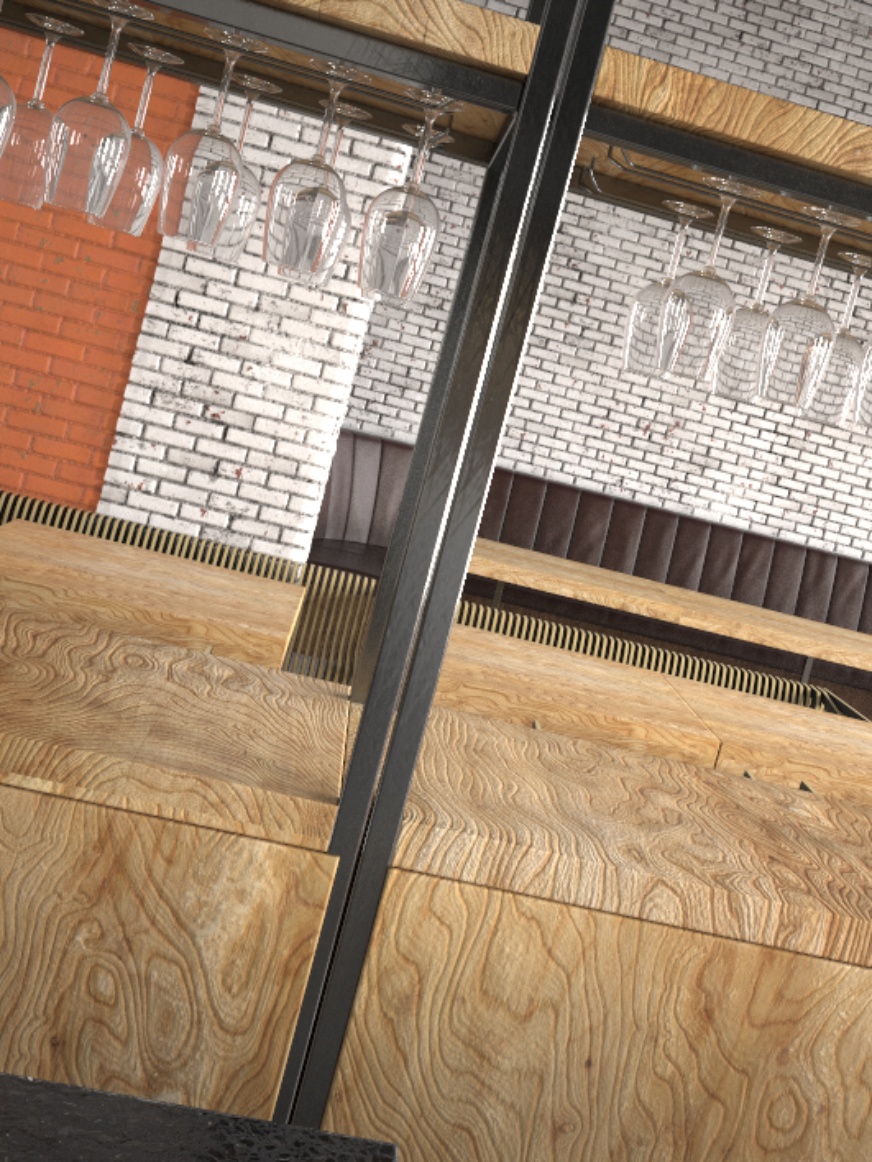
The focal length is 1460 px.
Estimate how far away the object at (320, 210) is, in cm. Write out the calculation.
Edges: (341, 103), (309, 288)
Real size ≈ 28.4 cm
Size in pixels = √((341 - 309)² + (288 - 103)²) = 188 px
Distance from the camera = focal length × real size / size in pixels = 1460 × 28.4 / 188 = 220.6 cm
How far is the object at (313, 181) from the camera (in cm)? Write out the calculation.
Edges: (337, 64), (294, 279)
Real size ≈ 29.0 cm
Size in pixels = √((337 - 294)² + (279 - 64)²) = 219 px
Distance from the camera = focal length × real size / size in pixels = 1460 × 29.0 / 219 = 193.3 cm
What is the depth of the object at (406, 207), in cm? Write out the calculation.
Edges: (432, 91), (384, 300)
Real size ≈ 28.7 cm
Size in pixels = √((432 - 384)² + (300 - 91)²) = 214 px
Distance from the camera = focal length × real size / size in pixels = 1460 × 28.7 / 214 = 195.8 cm
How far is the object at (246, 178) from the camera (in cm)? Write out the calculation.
Edges: (263, 79), (217, 261)
Real size ≈ 28.1 cm
Size in pixels = √((263 - 217)² + (261 - 79)²) = 188 px
Distance from the camera = focal length × real size / size in pixels = 1460 × 28.1 / 188 = 218.2 cm
